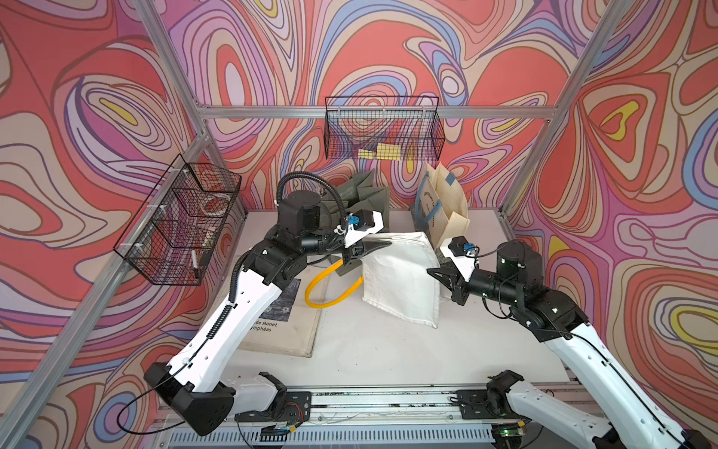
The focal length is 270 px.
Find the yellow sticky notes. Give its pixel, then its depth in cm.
(382, 149), 92.7 cm
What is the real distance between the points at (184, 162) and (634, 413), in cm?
111.9
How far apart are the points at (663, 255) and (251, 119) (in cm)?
119.4
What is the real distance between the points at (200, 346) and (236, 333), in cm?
4.8
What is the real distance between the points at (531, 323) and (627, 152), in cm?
57.4
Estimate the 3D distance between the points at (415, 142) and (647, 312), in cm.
80.9
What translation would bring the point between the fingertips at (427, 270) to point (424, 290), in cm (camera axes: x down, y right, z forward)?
5.4, 0.0, 3.0
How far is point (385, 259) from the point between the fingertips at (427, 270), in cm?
11.2
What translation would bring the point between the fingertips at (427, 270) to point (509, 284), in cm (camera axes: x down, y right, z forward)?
0.6, 11.4, -15.1
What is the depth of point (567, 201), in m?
0.890
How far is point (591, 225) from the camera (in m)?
0.794
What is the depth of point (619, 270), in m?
0.708
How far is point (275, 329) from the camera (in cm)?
86.6
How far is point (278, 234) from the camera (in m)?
0.492
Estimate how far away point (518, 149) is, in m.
1.045
